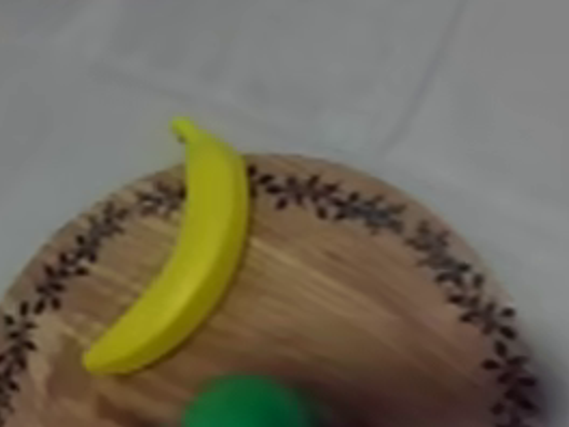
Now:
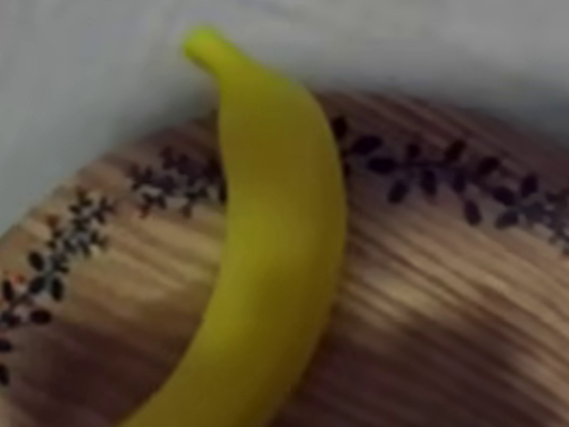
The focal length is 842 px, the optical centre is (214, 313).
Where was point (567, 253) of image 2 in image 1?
[374, 232]
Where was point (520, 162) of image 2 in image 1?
[349, 185]
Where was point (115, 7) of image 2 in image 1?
[135, 109]
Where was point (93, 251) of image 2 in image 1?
[115, 235]
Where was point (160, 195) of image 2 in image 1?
[153, 205]
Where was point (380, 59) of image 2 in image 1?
[279, 137]
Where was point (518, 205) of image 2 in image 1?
[347, 208]
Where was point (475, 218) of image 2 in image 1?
[323, 216]
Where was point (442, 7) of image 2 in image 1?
[316, 109]
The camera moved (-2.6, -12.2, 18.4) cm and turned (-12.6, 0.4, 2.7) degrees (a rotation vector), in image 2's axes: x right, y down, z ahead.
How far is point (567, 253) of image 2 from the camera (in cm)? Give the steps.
In image 1: (374, 232)
Lens distortion: too large to triangulate
Depth by eye ≈ 22.7 cm
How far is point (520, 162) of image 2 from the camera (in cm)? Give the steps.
In image 1: (349, 185)
Lens distortion: too large to triangulate
Depth by eye ≈ 23.1 cm
